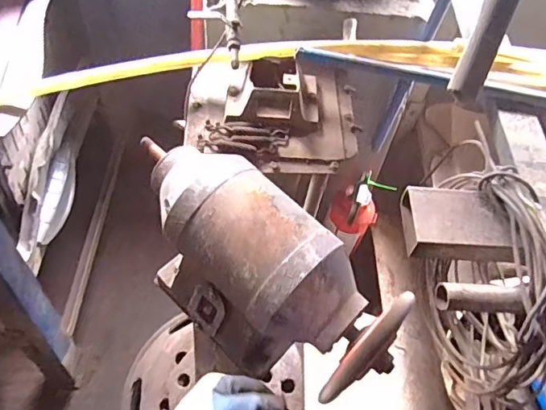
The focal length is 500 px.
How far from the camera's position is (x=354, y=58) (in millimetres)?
1007

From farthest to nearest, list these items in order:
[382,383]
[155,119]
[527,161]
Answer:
[155,119] → [382,383] → [527,161]

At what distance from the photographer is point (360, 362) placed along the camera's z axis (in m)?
0.457

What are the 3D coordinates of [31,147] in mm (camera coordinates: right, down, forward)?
(-613, -147, 1266)

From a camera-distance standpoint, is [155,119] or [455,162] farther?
[155,119]

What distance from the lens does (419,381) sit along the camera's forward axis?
144.0cm

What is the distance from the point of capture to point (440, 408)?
1.432 metres

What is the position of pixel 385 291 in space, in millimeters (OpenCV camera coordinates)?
(348, 263, 1548)

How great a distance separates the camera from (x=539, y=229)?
2.302 ft

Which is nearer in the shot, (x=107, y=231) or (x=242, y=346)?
(x=242, y=346)

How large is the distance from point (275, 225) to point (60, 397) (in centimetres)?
122.7

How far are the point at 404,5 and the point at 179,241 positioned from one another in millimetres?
815

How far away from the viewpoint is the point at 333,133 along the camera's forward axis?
0.985m

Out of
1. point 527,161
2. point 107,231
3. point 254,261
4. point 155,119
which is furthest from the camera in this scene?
point 155,119

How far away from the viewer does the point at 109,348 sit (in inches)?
58.64

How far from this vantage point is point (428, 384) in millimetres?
1444

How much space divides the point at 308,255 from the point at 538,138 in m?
0.669

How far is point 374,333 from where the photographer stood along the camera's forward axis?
18.04 inches

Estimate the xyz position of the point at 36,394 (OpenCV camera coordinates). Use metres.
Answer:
(-0.653, 0.521, 1.409)

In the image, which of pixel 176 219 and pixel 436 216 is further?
pixel 436 216

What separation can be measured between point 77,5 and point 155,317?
3.126 feet

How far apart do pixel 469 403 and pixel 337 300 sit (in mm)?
752

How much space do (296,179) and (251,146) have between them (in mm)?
518
